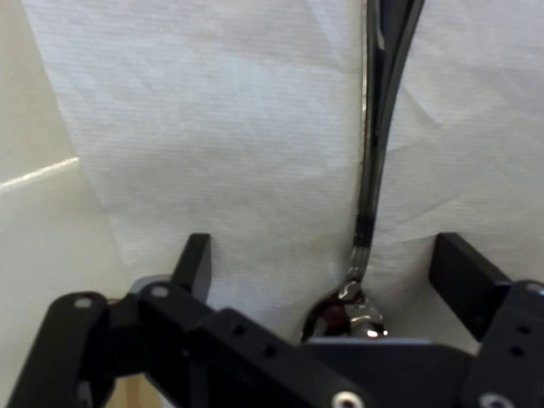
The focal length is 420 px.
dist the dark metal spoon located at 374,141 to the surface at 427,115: 2.0 cm
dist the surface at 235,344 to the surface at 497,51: 12.3 cm
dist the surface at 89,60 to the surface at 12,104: 3.0 cm
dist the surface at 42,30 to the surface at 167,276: 8.8 cm
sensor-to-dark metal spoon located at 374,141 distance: 14.3 cm
